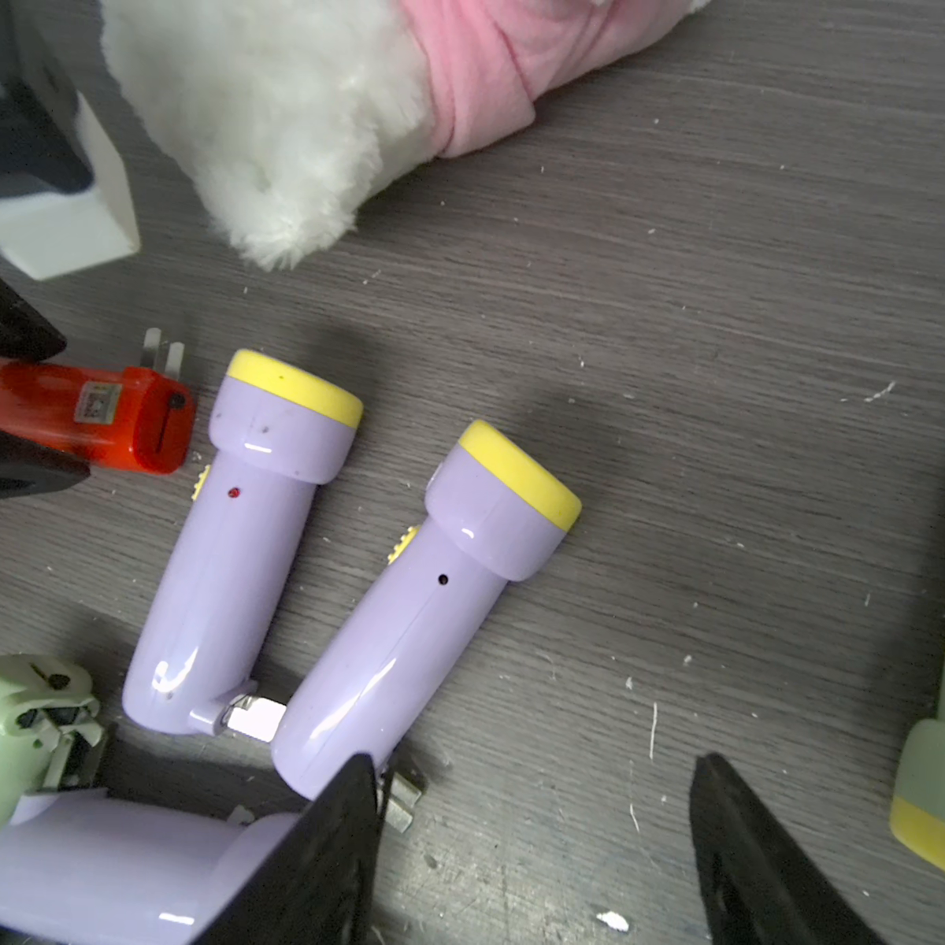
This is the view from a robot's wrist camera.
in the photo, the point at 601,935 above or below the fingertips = Below
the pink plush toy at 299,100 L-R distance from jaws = Left 7 centimeters
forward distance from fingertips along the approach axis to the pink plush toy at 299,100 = 11 centimeters
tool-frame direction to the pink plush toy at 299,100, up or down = Up
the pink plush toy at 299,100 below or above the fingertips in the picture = Above
